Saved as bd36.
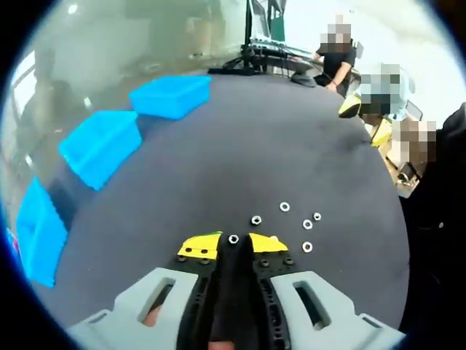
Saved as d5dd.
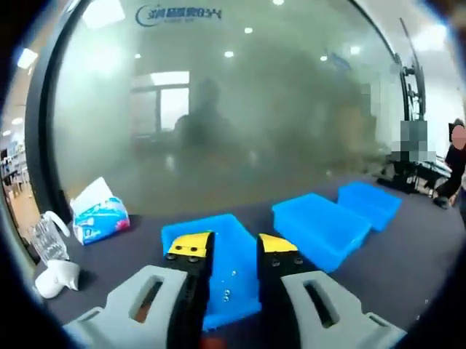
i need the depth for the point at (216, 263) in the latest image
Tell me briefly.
Its depth is about 8 inches.
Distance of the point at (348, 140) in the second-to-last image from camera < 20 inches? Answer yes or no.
yes
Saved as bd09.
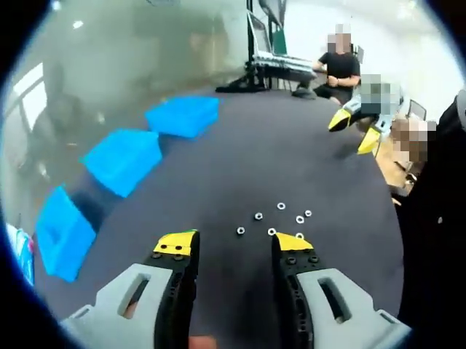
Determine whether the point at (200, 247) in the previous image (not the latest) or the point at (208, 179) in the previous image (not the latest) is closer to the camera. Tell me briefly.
The point at (200, 247) in the previous image (not the latest) is in front.
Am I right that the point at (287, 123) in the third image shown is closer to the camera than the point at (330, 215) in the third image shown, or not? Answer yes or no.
no
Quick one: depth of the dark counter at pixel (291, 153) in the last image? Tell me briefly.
That's 10 inches.
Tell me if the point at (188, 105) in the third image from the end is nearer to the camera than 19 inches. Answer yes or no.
yes
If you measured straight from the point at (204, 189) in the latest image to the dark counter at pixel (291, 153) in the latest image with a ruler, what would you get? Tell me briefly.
Straight line: 6 inches.
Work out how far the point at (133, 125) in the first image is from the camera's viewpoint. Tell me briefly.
7 inches.
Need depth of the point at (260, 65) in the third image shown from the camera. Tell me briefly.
It's 21 inches away.
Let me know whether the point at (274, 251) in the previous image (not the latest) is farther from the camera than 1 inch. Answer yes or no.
yes
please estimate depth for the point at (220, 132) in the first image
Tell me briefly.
That's 9 inches.
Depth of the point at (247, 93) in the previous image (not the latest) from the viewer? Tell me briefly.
Around 14 inches.
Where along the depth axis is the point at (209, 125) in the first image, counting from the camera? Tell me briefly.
10 inches.
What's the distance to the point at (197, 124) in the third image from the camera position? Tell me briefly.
12 inches or so.
